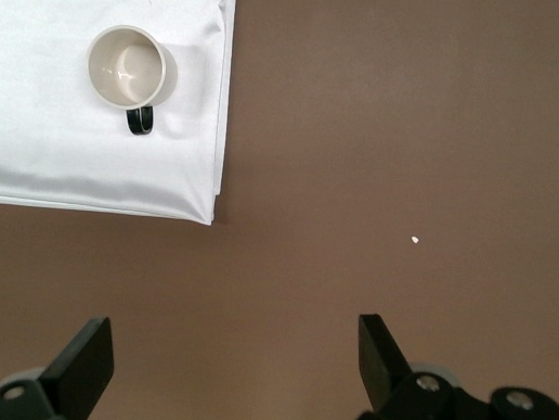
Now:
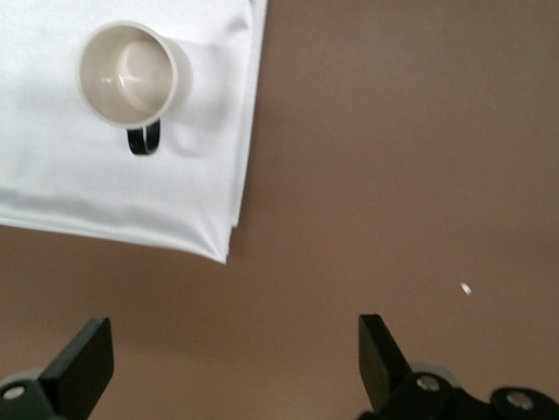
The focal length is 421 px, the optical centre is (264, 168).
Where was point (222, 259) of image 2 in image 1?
[208, 223]
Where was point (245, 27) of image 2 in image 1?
[218, 30]
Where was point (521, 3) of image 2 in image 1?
[435, 3]
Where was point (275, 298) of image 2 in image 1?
[255, 258]
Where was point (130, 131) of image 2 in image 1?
[129, 113]
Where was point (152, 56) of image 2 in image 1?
[144, 58]
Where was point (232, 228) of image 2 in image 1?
[215, 196]
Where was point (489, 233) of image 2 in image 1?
[429, 190]
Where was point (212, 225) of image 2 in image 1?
[199, 194]
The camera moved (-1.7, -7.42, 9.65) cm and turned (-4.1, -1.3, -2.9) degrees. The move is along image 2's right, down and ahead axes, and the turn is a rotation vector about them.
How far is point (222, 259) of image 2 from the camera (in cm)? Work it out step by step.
Match in image 1: (208, 223)
Lens distortion: small
With the camera's turn undone = (208, 223) rotated by (4.1, 1.3, 2.9) degrees = (216, 190)
Parallax in y = 190 − 259 = -69 px
Pixels from centre = 190 − 168 = 22 px
Depth = (focal length × move down − pixels from centre × move ahead) ÷ parallax = (421 × (-7.42) − 22 × 9.65) ÷ (-69) = (-3123.82 − 212.3) ÷ (-69) = -3336.12 ÷ (-69) = 48.3 cm
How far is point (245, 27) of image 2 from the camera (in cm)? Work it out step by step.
Match in image 1: (218, 30)
Lens distortion: small
With the camera's turn undone = (218, 30) rotated by (4.1, 1.3, 2.9) degrees = (235, -6)
Parallax in y = -6 − 27 = -33 px
Pixels from centre = -6 − 168 = -174 px
Depth = (focal length × move down − pixels from centre × move ahead) ÷ parallax = (421 × (-7.42) − (-174) × 9.65) ÷ (-33) = (-3123.82 − (-1679.1)) ÷ (-33) = -1444.72 ÷ (-33) = 43.8 cm
